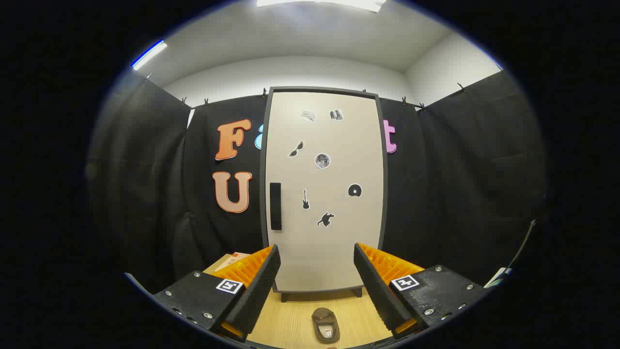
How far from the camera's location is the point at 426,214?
105.4 centimetres

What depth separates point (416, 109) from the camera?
113.3 cm

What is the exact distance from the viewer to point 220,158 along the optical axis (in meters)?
1.036

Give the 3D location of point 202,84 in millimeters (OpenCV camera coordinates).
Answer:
(-1268, -1257, 1108)

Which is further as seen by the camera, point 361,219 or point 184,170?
point 184,170

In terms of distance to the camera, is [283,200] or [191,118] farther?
[191,118]

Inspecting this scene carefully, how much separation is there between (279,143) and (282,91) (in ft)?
0.719

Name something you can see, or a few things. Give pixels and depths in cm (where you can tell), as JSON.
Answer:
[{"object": "cardboard box", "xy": [231, 260]}, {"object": "light wooden floor", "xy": [290, 325]}, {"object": "tall shoe cabinet", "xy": [323, 194], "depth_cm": 45.6}, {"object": "black vertical handle", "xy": [275, 205], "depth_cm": 42.9}]

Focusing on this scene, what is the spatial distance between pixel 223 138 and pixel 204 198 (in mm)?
557

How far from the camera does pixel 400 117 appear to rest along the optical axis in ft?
3.606

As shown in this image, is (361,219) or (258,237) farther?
(258,237)

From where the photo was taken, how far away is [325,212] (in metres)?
0.456

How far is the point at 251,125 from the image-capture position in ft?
3.454

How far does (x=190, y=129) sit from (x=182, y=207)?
0.770 m

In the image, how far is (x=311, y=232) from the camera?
0.452m

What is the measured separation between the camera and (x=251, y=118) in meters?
1.056

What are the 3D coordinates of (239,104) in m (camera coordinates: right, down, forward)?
(-0.615, -0.722, 1.063)

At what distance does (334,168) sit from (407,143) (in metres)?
0.978
